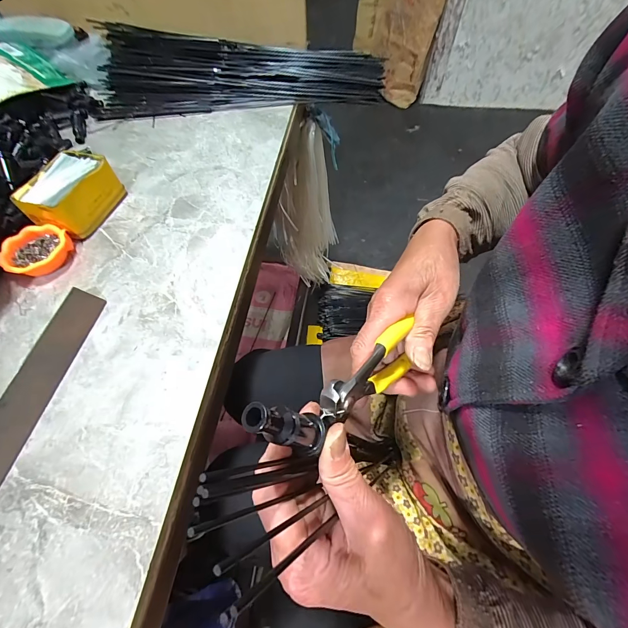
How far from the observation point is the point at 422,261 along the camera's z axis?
0.266 metres

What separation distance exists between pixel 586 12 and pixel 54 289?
255.3cm

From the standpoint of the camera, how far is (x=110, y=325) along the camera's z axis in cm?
36.5

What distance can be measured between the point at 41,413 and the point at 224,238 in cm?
27.6

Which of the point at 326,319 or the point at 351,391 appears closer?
the point at 351,391

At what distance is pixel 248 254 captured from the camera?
16.68 inches

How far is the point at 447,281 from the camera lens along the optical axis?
261mm

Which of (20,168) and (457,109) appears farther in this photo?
(457,109)

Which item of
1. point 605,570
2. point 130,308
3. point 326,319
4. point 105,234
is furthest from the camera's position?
point 326,319

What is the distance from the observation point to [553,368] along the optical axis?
20.1cm

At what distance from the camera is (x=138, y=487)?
0.278m

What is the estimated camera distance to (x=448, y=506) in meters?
0.351

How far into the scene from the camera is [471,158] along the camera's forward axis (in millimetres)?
1939

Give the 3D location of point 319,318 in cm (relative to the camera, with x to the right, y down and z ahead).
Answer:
(1.8, 1.5, 127.0)

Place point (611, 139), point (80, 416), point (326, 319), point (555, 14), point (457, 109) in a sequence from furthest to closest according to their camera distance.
point (457, 109), point (555, 14), point (326, 319), point (80, 416), point (611, 139)

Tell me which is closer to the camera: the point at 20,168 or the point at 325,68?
the point at 20,168

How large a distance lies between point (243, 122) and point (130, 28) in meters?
0.511

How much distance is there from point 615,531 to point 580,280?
13.2 cm

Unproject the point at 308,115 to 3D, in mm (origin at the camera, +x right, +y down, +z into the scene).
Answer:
(-14, -466, 739)

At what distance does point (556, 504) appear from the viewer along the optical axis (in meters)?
0.177

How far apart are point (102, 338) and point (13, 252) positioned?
197mm

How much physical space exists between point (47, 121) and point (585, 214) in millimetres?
850

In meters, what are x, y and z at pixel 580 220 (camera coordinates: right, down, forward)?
(0.163, -0.058, 0.201)
